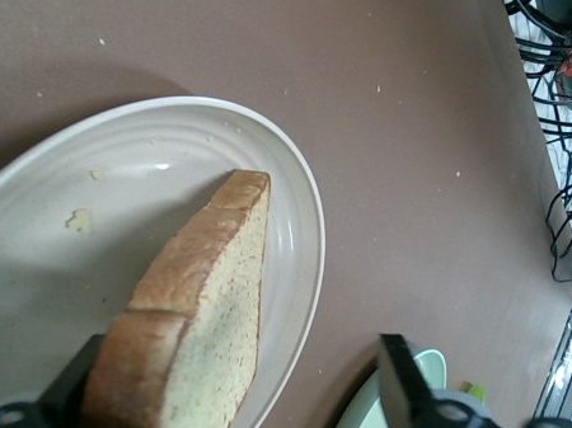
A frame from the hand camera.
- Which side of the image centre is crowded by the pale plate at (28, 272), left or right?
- left
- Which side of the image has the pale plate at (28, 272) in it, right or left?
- left
